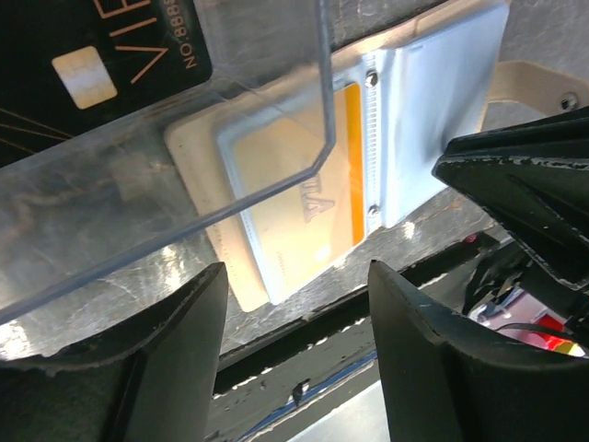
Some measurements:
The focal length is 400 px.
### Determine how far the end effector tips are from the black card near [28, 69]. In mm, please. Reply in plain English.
The gap between the jaw tips and the black card near [28, 69] is about 101 mm.

